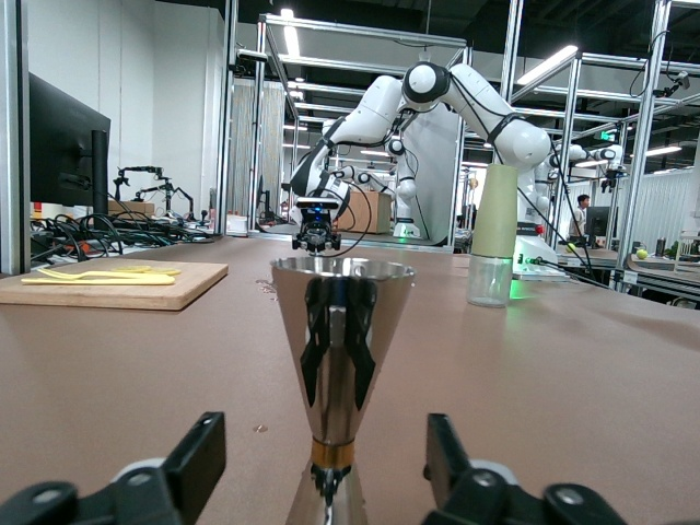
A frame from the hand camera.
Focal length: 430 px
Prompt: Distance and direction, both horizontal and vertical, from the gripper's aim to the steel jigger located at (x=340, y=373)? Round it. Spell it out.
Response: Right: one centimetre; up: four centimetres.

